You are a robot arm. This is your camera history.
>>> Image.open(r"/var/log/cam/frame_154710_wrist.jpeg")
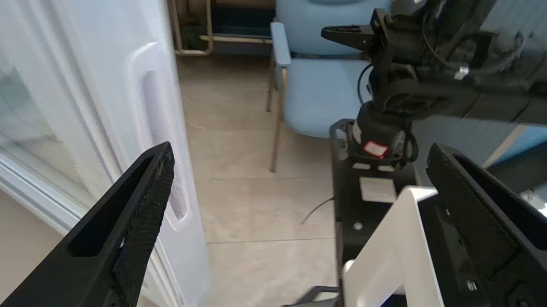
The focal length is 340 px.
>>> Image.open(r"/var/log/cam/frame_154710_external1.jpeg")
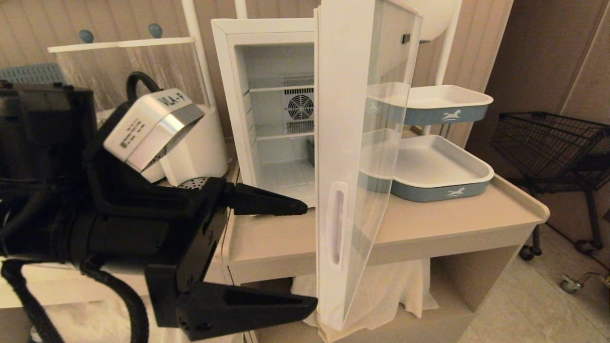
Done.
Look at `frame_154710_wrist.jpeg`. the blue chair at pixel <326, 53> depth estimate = 167 centimeters
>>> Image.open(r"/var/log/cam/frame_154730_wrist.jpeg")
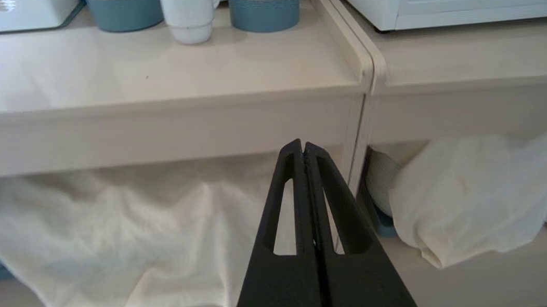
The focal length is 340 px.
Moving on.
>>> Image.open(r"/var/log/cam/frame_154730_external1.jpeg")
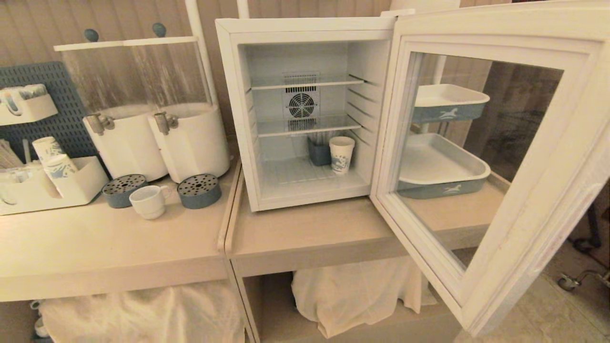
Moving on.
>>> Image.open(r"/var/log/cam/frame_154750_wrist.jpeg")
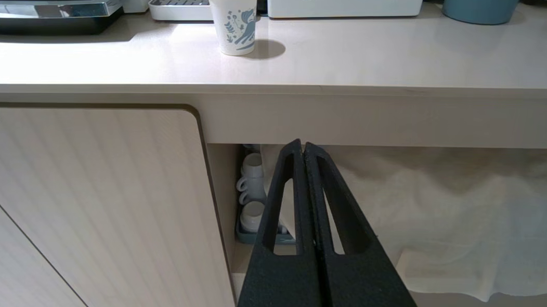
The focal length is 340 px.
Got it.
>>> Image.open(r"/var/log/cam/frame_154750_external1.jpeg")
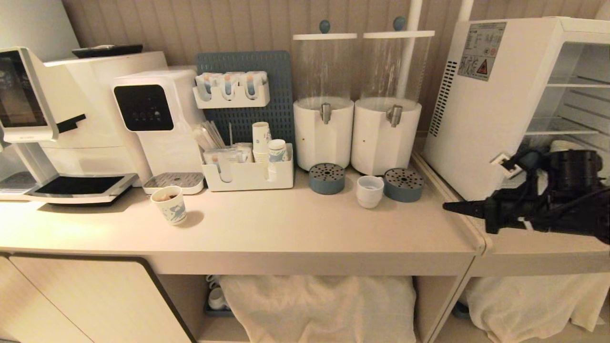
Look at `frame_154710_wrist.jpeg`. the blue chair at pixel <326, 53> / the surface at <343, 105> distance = 36 centimeters
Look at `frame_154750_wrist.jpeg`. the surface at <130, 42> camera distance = 56 centimeters
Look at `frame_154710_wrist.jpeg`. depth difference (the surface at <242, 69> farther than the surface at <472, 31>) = 172 centimeters
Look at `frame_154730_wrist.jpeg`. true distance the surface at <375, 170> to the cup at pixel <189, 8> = 56 centimeters
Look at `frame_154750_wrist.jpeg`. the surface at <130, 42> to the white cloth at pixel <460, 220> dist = 74 centimeters
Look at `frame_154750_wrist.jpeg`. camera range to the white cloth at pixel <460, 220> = 72 centimeters
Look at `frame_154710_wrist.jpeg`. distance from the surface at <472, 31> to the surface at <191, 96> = 168 centimeters
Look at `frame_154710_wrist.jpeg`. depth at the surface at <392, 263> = 34 centimeters
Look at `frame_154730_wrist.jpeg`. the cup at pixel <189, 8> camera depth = 48 centimeters
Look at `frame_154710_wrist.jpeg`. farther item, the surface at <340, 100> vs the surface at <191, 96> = the surface at <191, 96>
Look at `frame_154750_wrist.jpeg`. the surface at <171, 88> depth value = 45 centimeters
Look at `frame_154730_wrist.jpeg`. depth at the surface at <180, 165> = 72 centimeters
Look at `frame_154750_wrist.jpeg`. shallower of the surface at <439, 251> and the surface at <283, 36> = the surface at <283, 36>
